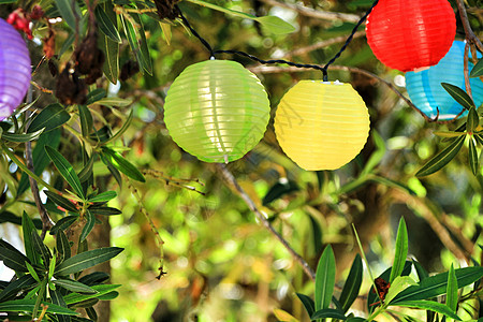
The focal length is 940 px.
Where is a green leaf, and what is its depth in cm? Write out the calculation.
Pixel: (87, 260)
Endpoints: (55, 272), (121, 248)
Size in pixels = sqrt((121 - 55)^2 + (272 - 248)^2) = 70 px
Physical size: about 5.2 cm
Distance = focal length * physical size / size in pixels = 940 * 5.2 / 70 = 69.8 cm
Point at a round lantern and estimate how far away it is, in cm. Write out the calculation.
Pixel: (217, 111)
Endpoints: (165, 103), (268, 118)
Size in pixels = sqrt((268 - 165)^2 + (118 - 103)^2) = 104 px
Physical size: about 7.9 cm
Distance = focal length * physical size / size in pixels = 940 * 7.9 / 104 = 71.4 cm
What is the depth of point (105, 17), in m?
0.694
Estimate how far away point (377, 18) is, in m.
0.766
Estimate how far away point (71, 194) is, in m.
0.729
